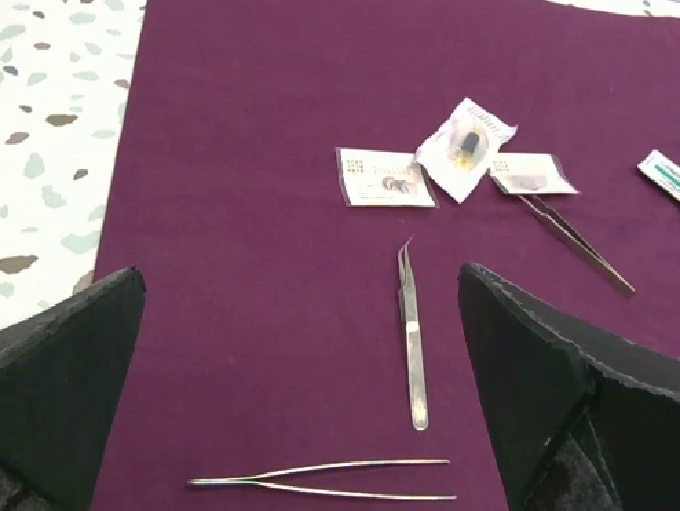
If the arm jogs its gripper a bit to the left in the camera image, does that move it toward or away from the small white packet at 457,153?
away from

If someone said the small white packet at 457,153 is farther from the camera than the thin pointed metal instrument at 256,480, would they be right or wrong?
right

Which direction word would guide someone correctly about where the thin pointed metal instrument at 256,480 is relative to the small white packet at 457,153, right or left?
left

